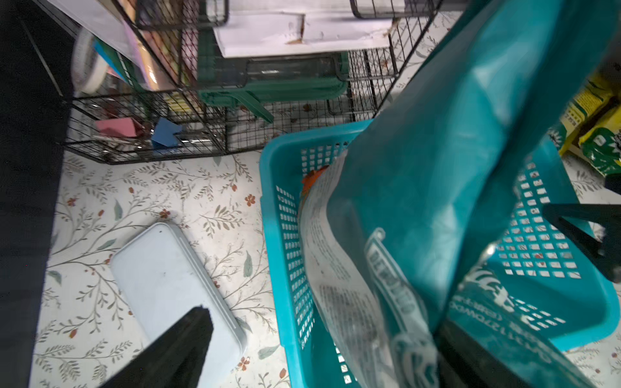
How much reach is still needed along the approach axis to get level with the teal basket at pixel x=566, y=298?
Roughly 5in.
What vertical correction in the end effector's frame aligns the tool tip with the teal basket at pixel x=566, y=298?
5in down.
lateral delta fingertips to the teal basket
12in right.
